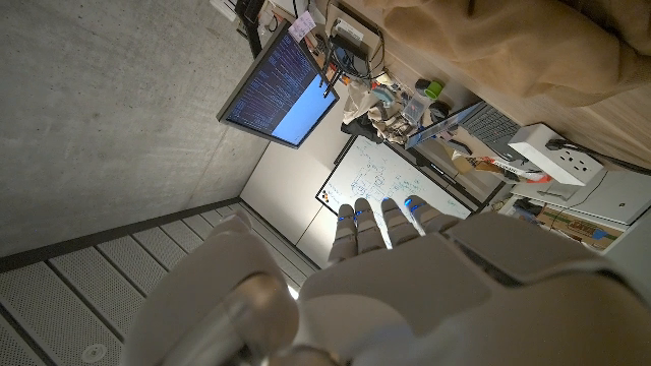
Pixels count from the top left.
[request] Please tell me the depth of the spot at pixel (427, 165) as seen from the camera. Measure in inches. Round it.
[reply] 77
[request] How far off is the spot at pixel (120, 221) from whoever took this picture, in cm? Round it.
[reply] 146
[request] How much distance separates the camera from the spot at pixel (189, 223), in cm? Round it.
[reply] 191
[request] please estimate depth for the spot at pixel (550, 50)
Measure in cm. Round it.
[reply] 19
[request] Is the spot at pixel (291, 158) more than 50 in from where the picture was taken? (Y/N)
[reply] Y
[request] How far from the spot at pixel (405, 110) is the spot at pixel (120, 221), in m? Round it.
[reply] 1.81
